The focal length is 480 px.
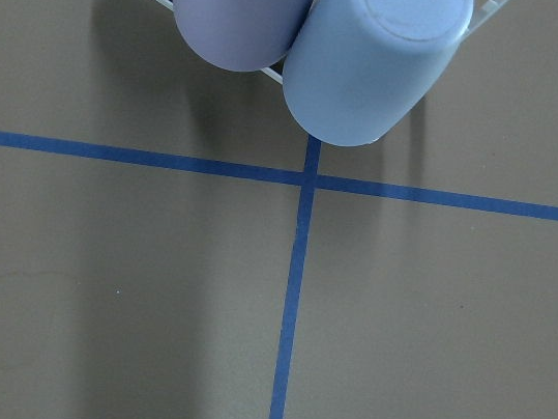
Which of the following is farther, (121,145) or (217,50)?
(121,145)

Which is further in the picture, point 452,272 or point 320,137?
point 452,272

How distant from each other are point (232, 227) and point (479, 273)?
184mm

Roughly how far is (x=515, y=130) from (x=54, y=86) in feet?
1.091

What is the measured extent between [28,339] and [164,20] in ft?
0.807

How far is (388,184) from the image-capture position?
13.62 inches

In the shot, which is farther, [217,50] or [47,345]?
[47,345]

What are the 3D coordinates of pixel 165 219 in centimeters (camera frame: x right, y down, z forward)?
(-8.1, 0.7, 34.2)

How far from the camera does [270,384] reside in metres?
0.347

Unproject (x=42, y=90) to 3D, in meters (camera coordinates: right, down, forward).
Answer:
(-0.166, -0.083, 0.339)

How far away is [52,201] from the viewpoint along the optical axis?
34.0cm

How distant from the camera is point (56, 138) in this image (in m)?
0.340

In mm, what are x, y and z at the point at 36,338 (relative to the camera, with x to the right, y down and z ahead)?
(-172, 92, 342)

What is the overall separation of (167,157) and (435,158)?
0.635ft

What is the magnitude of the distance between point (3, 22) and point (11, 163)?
99 mm

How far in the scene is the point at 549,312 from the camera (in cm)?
35.0

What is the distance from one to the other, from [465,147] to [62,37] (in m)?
0.298

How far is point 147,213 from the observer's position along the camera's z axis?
34.2cm

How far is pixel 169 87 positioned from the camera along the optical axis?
341mm

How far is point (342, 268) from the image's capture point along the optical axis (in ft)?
1.136

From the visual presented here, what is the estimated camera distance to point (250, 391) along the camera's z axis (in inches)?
13.63
